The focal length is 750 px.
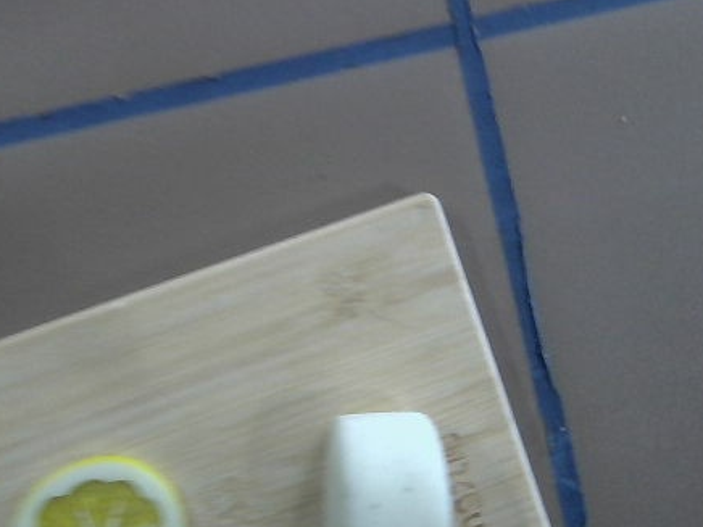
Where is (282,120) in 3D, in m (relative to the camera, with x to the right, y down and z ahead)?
(-0.026, -0.055, 0.286)

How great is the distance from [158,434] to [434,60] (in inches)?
6.93

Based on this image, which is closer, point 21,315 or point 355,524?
point 355,524

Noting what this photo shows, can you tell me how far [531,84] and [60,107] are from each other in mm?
183

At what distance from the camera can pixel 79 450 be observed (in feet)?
0.84

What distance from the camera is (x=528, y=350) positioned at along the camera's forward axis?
0.30 meters

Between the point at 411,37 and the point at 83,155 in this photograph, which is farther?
the point at 411,37

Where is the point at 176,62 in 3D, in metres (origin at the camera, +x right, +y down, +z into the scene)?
(-0.067, -0.077, 0.280)

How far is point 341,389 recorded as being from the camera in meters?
0.27

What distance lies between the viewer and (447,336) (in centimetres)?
28.0

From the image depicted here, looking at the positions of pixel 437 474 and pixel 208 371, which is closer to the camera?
pixel 437 474

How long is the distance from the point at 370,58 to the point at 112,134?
0.340 feet

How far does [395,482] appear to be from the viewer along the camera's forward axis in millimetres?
235

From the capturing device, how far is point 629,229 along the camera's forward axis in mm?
307

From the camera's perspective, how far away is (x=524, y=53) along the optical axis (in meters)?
0.30

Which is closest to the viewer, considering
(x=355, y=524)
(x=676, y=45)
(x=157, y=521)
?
(x=355, y=524)

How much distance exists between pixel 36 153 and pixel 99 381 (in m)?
0.09

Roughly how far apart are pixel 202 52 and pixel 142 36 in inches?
0.92

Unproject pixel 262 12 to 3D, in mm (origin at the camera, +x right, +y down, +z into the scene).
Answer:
(-35, -97, 285)

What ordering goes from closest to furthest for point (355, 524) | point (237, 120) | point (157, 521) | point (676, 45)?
point (355, 524) < point (157, 521) < point (237, 120) < point (676, 45)

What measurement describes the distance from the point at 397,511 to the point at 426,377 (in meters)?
0.06

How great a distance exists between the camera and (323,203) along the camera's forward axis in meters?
0.29

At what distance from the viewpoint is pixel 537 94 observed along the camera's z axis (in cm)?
30.2
